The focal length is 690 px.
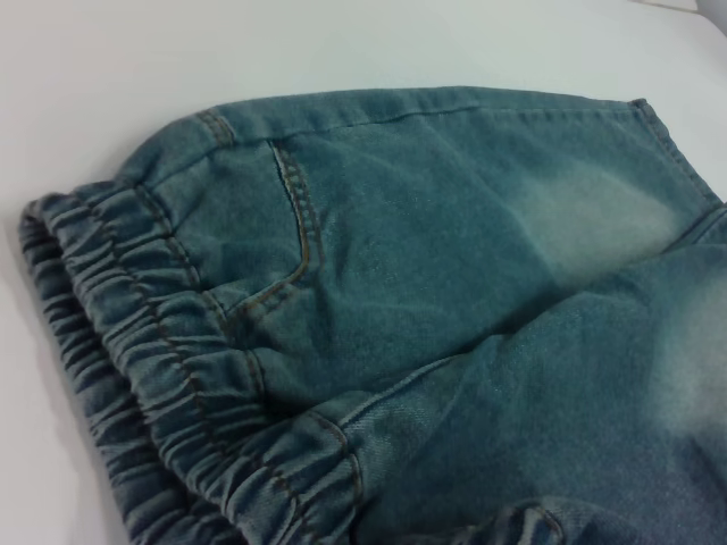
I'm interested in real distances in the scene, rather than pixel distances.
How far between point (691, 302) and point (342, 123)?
207mm

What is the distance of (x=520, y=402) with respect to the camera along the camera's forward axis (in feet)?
0.960

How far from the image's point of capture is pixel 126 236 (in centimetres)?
24.2

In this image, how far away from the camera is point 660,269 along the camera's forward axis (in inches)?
14.45

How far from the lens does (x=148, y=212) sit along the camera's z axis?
0.825ft

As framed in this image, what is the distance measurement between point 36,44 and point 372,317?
0.594 ft

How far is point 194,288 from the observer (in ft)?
0.804

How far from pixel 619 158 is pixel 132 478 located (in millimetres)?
416

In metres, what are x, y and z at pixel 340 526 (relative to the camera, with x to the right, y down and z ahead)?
(-0.005, 0.082, 0.227)

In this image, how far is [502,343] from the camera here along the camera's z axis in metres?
0.305

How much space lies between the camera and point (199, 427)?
216 millimetres

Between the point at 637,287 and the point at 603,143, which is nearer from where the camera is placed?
the point at 637,287

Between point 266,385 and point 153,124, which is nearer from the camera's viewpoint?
point 266,385

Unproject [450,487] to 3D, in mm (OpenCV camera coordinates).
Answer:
(36, 80, 261)

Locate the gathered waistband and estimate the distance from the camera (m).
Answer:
[149, 363], 0.216 m

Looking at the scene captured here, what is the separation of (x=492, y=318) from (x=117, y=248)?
174mm

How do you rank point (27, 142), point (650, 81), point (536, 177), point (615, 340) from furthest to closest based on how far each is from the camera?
point (650, 81), point (536, 177), point (615, 340), point (27, 142)

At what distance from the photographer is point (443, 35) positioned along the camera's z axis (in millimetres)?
476
